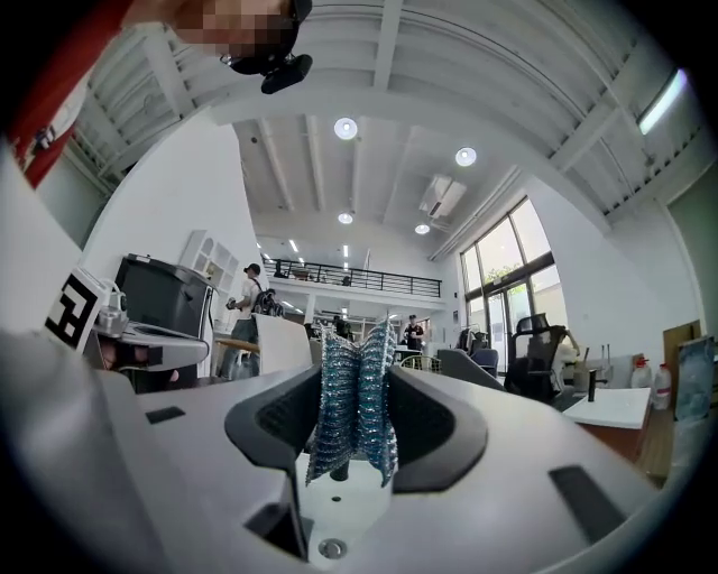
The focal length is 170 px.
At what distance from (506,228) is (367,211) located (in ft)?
14.672

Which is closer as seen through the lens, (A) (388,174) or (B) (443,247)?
(A) (388,174)

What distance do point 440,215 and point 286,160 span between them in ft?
17.224

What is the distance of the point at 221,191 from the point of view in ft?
6.615

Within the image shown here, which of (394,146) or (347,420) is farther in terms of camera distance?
(394,146)

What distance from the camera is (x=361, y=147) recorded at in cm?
380.8

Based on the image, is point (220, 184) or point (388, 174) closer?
point (220, 184)

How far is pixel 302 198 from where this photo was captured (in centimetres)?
584.7

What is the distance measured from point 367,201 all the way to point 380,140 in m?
2.112

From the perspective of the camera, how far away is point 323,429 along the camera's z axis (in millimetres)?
76

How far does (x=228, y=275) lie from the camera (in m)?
2.470

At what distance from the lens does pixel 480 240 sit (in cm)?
455.8

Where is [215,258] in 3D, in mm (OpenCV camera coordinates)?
(-2181, -421, 2109)

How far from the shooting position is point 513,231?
3341mm

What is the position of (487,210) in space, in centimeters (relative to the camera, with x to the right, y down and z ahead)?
(342.7, -204.3, 370.8)

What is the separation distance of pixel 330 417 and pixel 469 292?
6.018 metres

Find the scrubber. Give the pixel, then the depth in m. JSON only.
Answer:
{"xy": [352, 415], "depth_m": 0.082}

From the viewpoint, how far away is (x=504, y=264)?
3670 mm
